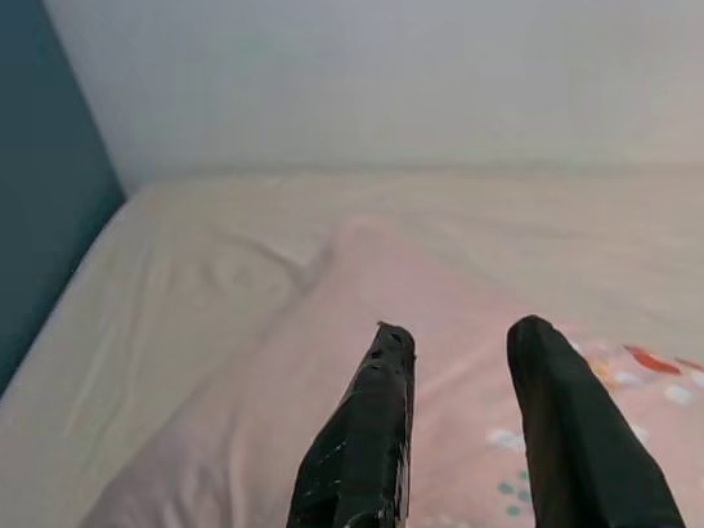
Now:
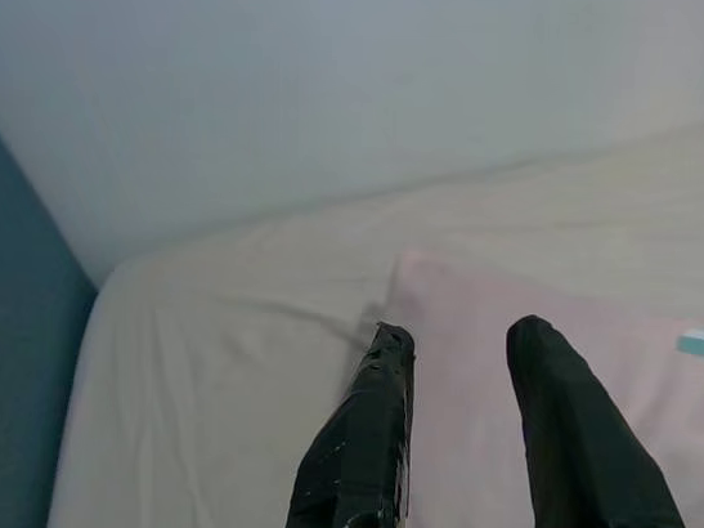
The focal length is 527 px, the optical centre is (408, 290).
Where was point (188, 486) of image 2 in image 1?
[128, 368]
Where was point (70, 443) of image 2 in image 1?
[58, 315]
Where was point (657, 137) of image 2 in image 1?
[685, 169]
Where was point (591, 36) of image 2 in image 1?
[622, 56]
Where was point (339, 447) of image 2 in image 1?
on the gripper
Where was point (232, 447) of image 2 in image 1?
[173, 348]
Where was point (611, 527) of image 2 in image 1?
on the gripper
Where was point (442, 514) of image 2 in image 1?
[247, 412]
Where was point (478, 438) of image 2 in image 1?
[301, 363]
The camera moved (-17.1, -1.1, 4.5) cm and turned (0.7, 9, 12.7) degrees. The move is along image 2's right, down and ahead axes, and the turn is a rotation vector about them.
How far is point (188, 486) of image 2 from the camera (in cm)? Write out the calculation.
Match in image 1: (128, 368)
Lens distortion: small
With the camera's turn undone = (128, 368) rotated by (-0.7, -9, -12.7) degrees = (39, 459)
Shift in x = 39 − 188 = -149 px
Pixels from centre = 39 − 408 = -369 px
Depth = (focal length × move right − pixels from centre × move ahead) ÷ shift = (527 × (-17.1) − (-369) × 4.5) ÷ (-149) = (-9011.7 − (-1660.5)) ÷ (-149) = -7351.2 ÷ (-149) = 49.3 cm
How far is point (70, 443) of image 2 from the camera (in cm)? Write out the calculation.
Match in image 1: (58, 315)
Lens distortion: small
With the camera's turn undone = (58, 315) rotated by (-0.7, -9, -12.7) degrees = (-59, 421)
Shift in x = -59 − 70 = -129 px
Pixels from centre = -59 − 408 = -467 px
Depth = (focal length × move right − pixels from centre × move ahead) ÷ shift = (527 × (-17.1) − (-467) × 4.5) ÷ (-129) = (-9011.7 − (-2101.5)) ÷ (-129) = -6910.2 ÷ (-129) = 53.6 cm
